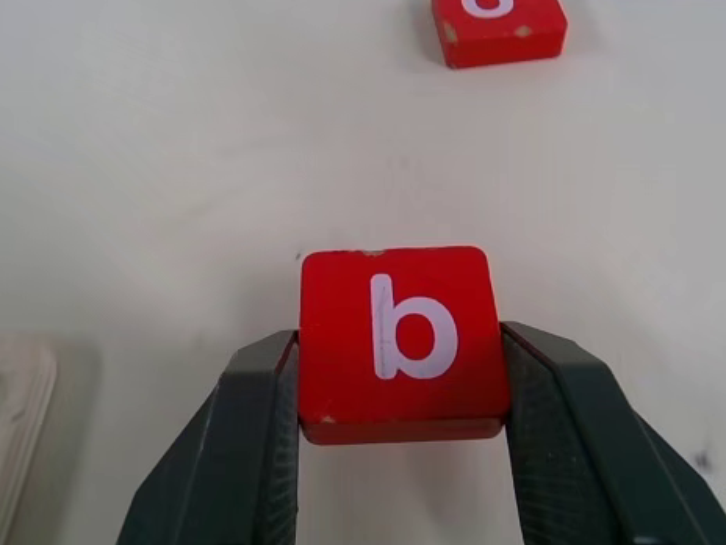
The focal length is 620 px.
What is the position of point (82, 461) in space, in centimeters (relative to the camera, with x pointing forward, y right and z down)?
(12.2, -5.6, 3.8)

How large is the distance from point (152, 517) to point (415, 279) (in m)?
0.058

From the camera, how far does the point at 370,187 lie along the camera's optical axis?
15.3 cm

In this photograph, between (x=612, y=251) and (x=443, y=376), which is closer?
(x=443, y=376)

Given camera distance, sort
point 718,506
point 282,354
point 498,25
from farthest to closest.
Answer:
1. point 498,25
2. point 282,354
3. point 718,506

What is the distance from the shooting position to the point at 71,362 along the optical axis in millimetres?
134

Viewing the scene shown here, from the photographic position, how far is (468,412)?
9.0 cm

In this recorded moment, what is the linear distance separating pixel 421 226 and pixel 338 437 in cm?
6.4

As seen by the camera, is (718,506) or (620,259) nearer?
(718,506)

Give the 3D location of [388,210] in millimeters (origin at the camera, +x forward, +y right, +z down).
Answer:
(148, 6, -15)

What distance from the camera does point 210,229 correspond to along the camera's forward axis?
0.152m

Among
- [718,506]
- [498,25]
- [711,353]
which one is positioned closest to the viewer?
[718,506]

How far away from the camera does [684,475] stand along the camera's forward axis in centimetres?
6.2

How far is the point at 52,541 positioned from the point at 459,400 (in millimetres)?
82

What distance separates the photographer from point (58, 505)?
117 mm

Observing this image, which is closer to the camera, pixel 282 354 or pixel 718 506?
pixel 718 506

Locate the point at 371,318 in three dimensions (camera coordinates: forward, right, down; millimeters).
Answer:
(101, 1, 8)

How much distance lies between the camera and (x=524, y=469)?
0.084m

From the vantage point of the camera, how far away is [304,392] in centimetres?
9.4

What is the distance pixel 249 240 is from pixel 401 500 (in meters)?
0.072

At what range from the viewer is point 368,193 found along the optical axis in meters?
0.152
